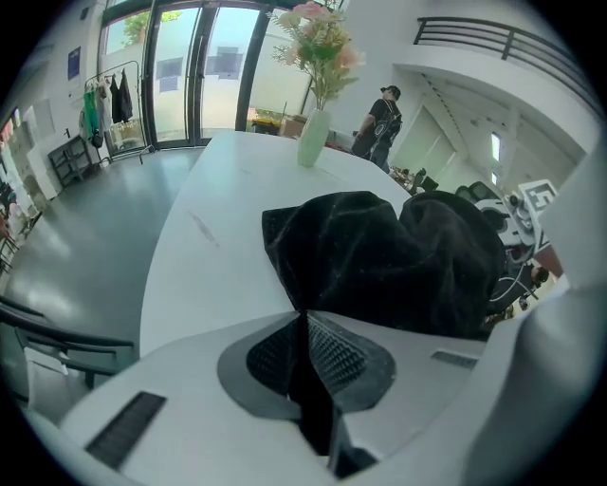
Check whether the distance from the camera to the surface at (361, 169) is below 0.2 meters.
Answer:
No.
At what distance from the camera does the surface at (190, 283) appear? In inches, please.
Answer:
3.9 inches.
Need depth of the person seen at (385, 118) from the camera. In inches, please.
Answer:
50.3 inches.
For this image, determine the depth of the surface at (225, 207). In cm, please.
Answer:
16.5 centimeters.
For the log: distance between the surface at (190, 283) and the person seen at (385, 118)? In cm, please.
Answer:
222.5 centimeters.
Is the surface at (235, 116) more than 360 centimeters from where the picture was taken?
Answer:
No.
